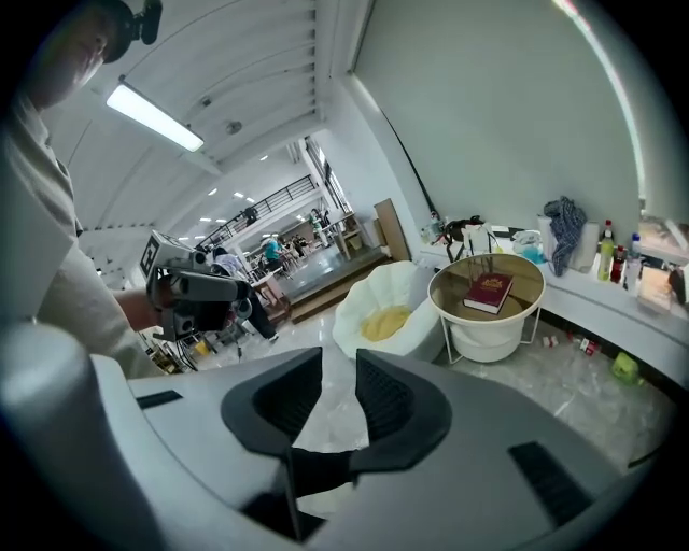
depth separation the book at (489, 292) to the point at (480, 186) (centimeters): 39
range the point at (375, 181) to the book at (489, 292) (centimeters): 207
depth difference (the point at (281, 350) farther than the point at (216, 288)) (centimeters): 177
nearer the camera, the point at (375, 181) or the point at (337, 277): point at (375, 181)
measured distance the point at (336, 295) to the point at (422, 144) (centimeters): 223
